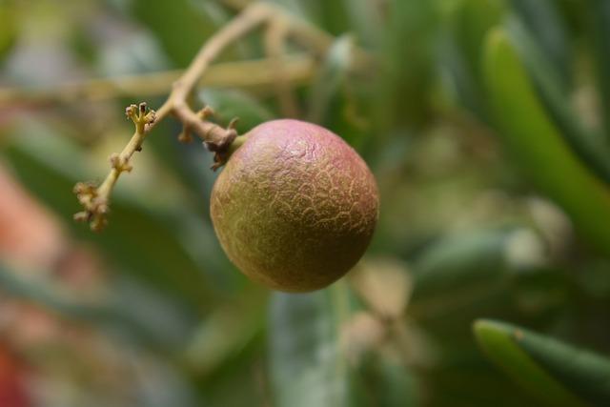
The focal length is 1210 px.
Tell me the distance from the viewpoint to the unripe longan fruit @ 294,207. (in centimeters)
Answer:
15.4 cm or so.
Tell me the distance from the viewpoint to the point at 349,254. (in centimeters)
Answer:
15.9 cm or so.
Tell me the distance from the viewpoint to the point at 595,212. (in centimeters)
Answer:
20.1 cm or so.
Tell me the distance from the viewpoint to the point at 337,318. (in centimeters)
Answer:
20.4 cm or so.
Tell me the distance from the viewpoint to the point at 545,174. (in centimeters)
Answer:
20.2 cm or so.
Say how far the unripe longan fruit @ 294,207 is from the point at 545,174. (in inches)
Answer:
I get 2.5 in.
